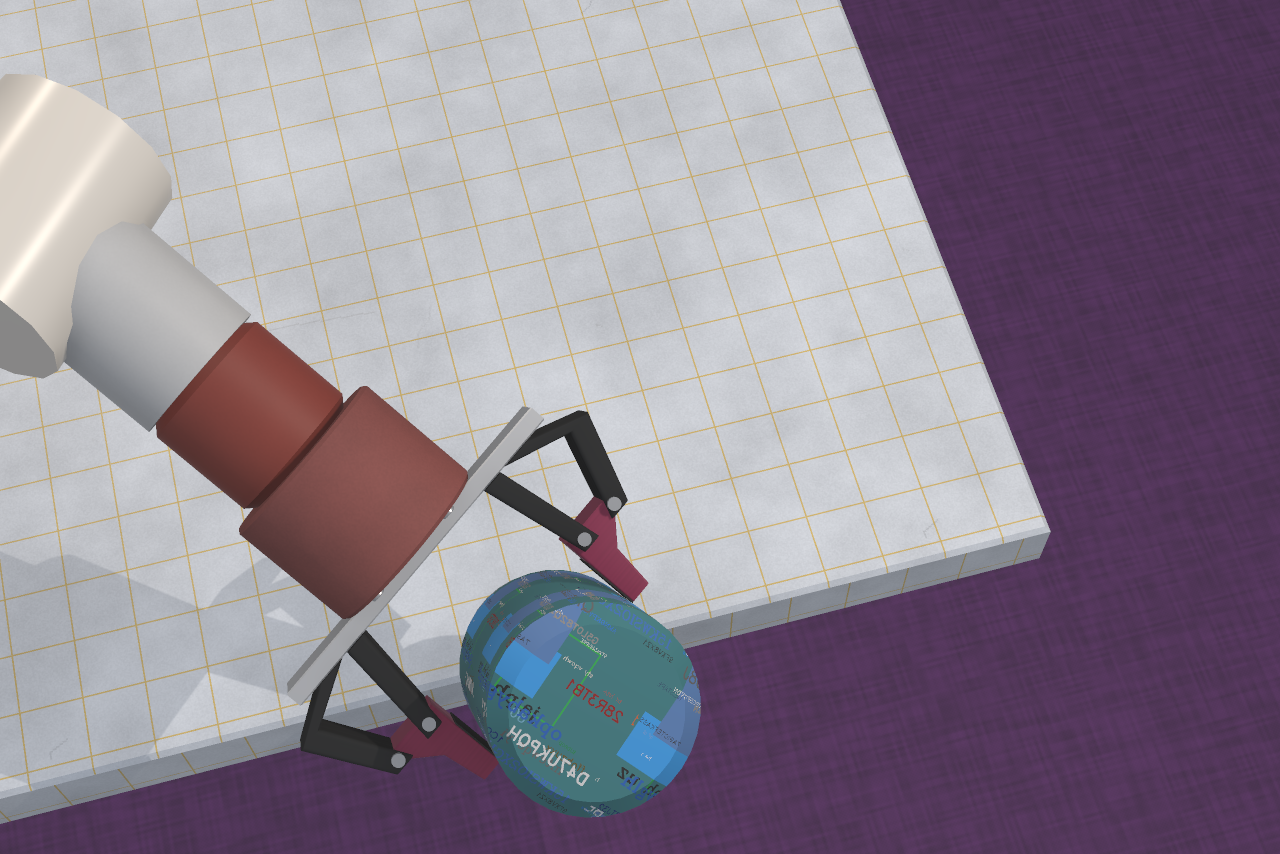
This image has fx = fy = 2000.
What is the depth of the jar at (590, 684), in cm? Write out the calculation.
Real span ≈ 6.5 cm
Edge pixels: (487, 741), (674, 638)
Span in pixels = √((674 - 487)² + (741 - 638)²) = 213 px
Distance = focal length × real span / span in pixels = 2000 × 6.5 / 213 = 61.0 cm
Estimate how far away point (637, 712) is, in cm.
60.5
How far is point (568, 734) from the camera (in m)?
0.601
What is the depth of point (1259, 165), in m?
1.686
